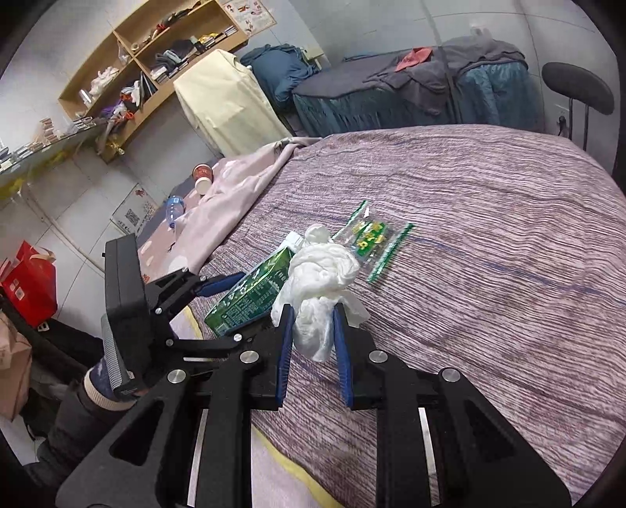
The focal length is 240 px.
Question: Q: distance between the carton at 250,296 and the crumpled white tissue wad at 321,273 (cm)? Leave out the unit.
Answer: 9.3

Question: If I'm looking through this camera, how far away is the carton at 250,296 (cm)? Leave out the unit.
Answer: 19.3

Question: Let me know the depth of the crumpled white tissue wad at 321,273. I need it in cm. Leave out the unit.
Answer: 12.5

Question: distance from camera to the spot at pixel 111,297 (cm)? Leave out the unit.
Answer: 9.9

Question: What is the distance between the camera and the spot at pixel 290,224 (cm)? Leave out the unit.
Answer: 38.2

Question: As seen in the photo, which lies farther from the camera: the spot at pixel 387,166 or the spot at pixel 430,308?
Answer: spot at pixel 387,166

